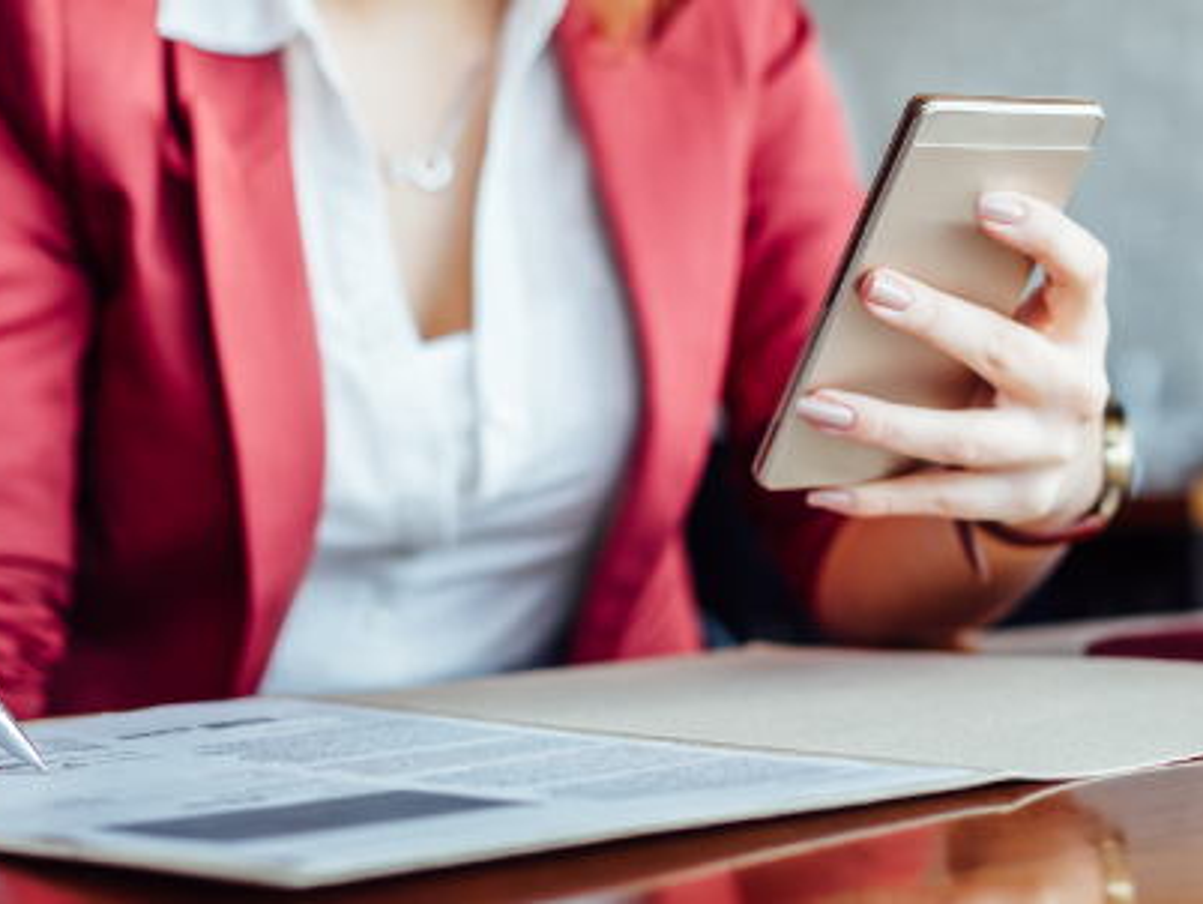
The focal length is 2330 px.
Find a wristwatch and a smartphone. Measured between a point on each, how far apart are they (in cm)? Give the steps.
Wristwatch: at (1090, 522), depth ≈ 78.6 cm
Smartphone: at (932, 255), depth ≈ 68.3 cm
Gap in the image plane ≈ 10.3 cm
Depth gap = 78.6 − 68.3 = 10.3 cm
Total distance = √(gap in the image plane² + depth gap²) = √(10.3² + 10.3²) = 14.6 cm
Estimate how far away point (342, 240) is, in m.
0.88
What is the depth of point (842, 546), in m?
0.87
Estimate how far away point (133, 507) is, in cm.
86.5
